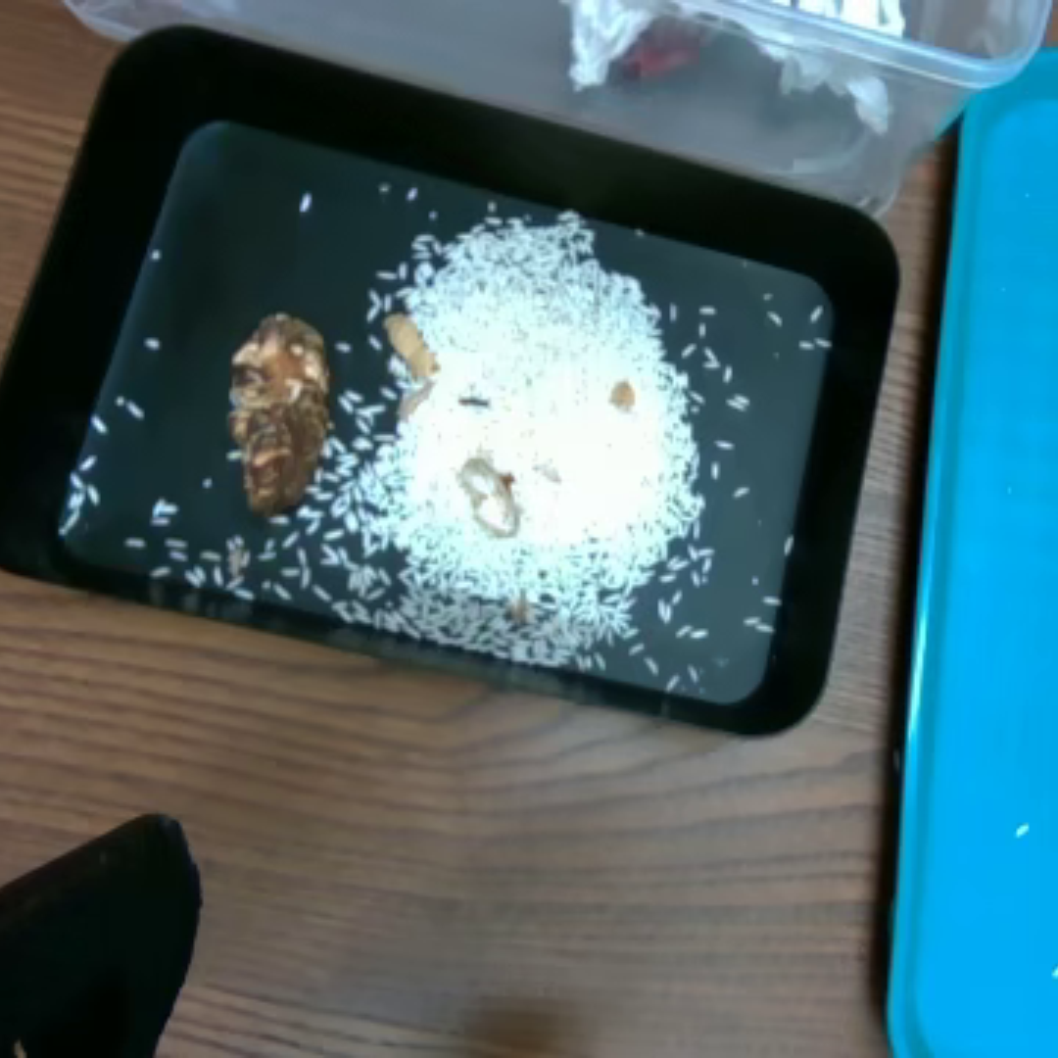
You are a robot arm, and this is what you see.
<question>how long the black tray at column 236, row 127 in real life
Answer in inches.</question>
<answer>about 10.7 inches</answer>
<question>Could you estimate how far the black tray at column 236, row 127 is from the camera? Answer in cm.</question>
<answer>about 34.3 centimeters</answer>
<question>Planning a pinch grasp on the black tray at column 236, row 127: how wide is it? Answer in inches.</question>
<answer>about 7.4 inches</answer>
